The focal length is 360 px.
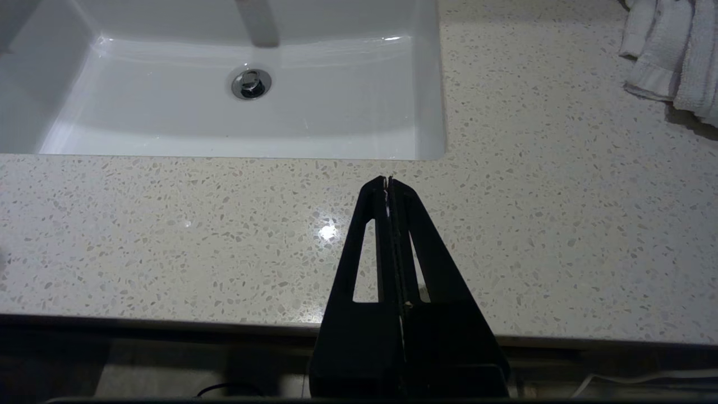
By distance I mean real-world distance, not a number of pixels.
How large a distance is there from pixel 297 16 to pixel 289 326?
41.9 centimetres

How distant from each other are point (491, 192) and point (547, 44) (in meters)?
0.152

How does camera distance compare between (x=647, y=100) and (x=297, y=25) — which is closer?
(x=647, y=100)

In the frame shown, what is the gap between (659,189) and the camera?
0.226 metres

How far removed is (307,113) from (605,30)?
0.306 m

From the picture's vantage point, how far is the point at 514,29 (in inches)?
11.84

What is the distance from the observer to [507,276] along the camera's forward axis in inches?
7.76

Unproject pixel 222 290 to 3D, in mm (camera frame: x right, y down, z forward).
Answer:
(-81, 51, 211)

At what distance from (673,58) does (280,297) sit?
320 millimetres

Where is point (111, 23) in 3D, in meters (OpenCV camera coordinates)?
(-0.344, -0.248, 0.491)

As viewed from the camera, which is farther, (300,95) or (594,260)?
(300,95)

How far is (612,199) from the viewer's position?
22.3 cm

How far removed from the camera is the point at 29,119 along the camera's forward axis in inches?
16.06

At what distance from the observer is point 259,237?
0.226 m

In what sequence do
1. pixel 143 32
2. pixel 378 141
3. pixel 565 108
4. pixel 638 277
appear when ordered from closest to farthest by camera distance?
pixel 638 277 < pixel 565 108 < pixel 378 141 < pixel 143 32

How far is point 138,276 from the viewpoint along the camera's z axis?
220 mm

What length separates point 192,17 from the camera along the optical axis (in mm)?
481

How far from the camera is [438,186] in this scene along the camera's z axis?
23.2cm

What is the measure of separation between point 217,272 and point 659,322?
9.61 inches

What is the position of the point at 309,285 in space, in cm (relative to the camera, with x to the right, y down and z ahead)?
(-3.0, 4.7, 20.7)

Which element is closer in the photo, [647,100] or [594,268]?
[594,268]

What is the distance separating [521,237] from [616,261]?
5.3 centimetres

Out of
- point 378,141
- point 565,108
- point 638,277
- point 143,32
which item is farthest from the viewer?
point 143,32
